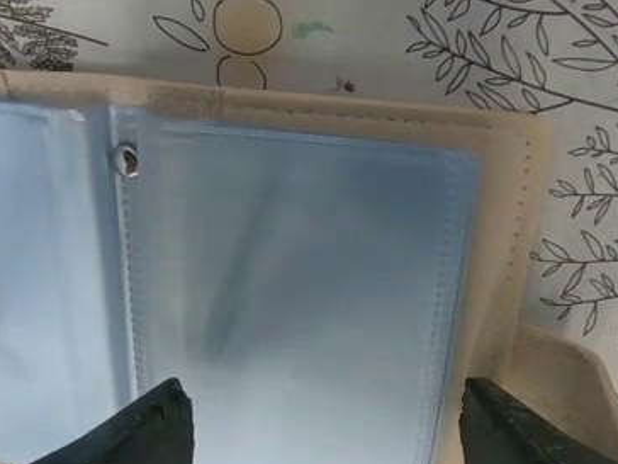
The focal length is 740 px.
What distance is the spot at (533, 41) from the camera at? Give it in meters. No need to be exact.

0.13

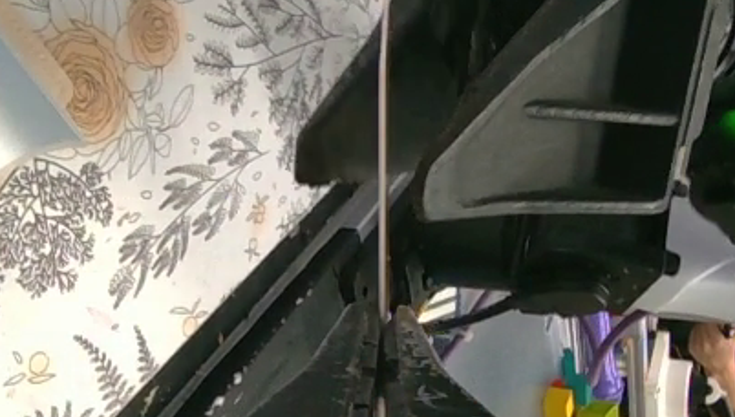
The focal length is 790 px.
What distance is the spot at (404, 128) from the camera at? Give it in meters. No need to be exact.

0.19

